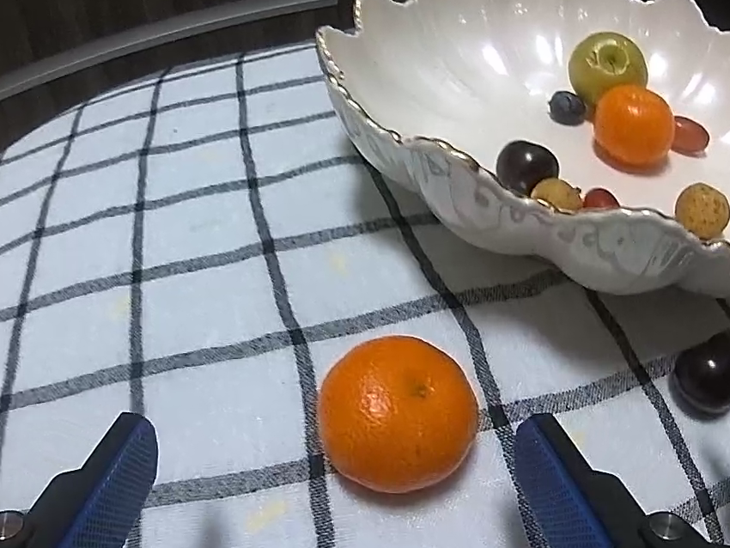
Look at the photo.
> If this photo were placed immediately to the left of another photo, would the blueberry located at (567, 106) be closer to the join than to this photo's outer edge?
Yes.
> If the photo were flipped horizontally, which side would the blueberry be on, left or right?
Left.
> Which is horizontally closer to the right edge of the image, the mandarin located at (395, 404) or the small brown-green round fruit located at (605, 59)?
The small brown-green round fruit.
